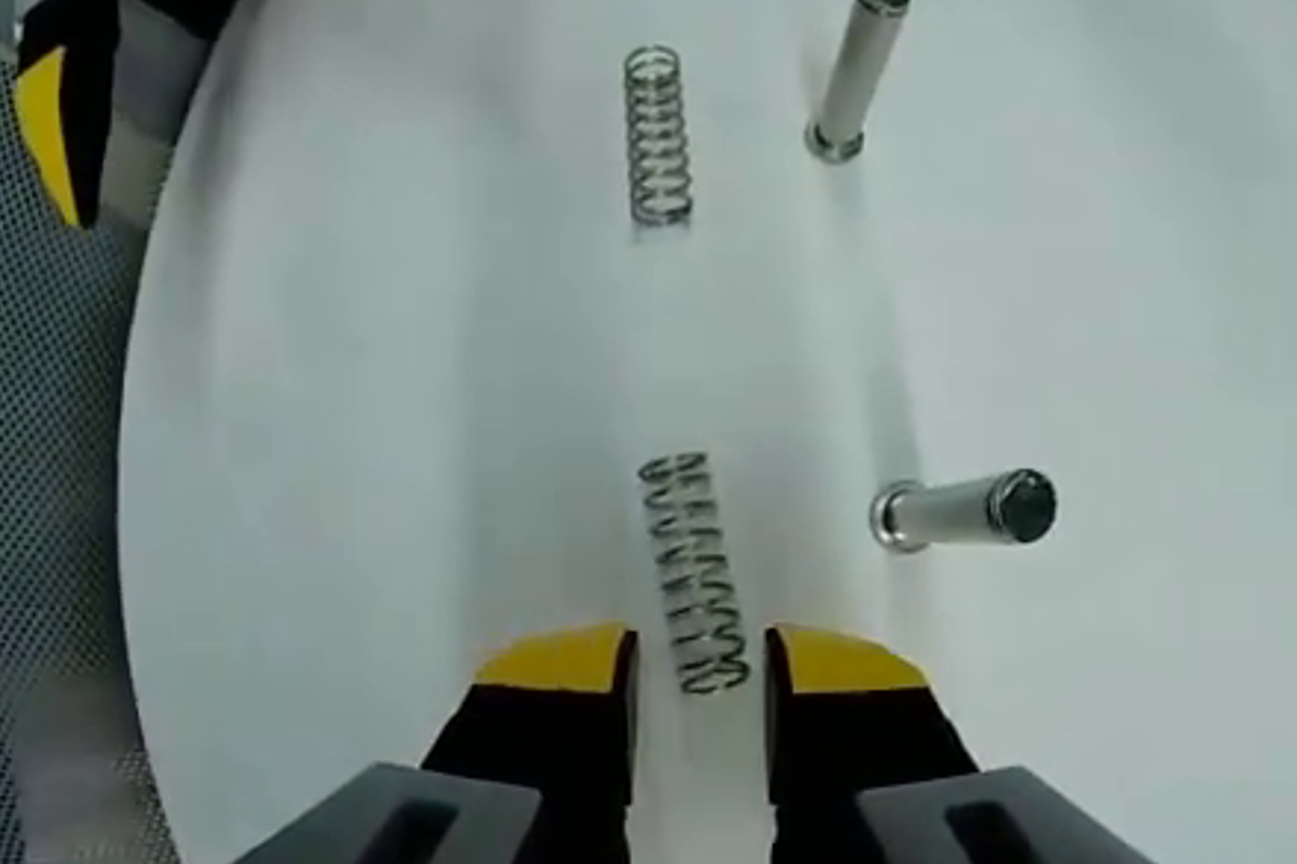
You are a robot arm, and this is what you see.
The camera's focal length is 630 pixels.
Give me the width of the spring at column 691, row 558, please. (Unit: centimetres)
1.7 centimetres wide.
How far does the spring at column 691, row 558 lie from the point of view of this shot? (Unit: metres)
Roughly 0.131 metres.
